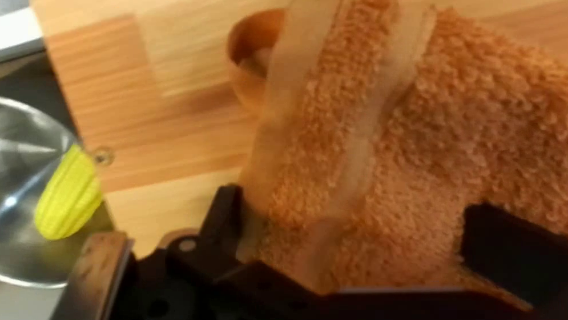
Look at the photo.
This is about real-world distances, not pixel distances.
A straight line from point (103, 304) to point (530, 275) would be 11.0 centimeters long.
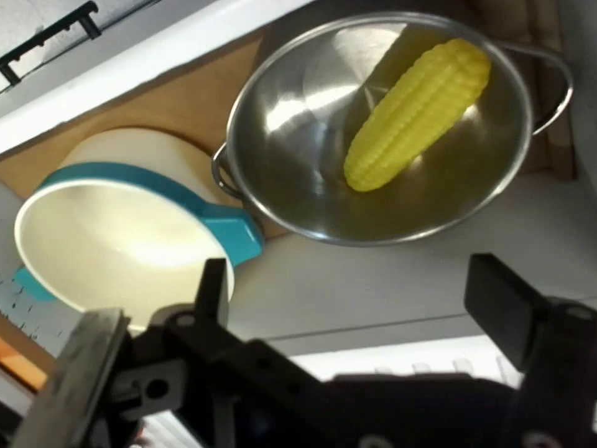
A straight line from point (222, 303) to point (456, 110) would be 14.2 centimeters long.
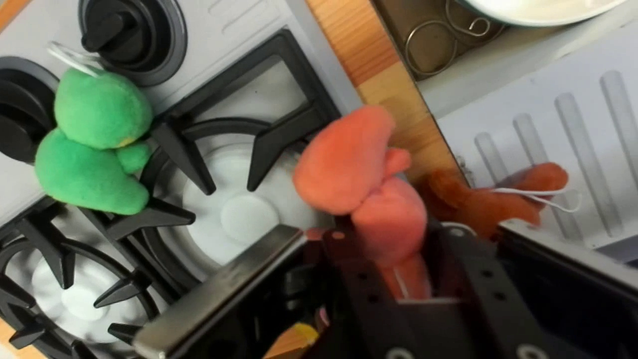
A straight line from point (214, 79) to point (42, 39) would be 8.6 centimeters long.
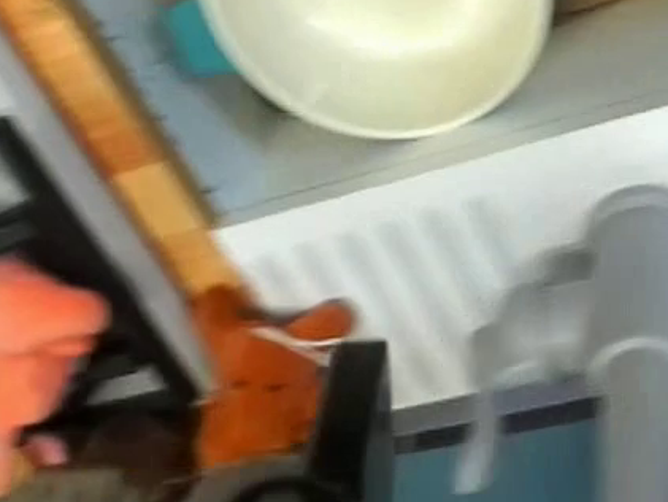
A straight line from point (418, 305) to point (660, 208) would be 11.2 centimeters long.
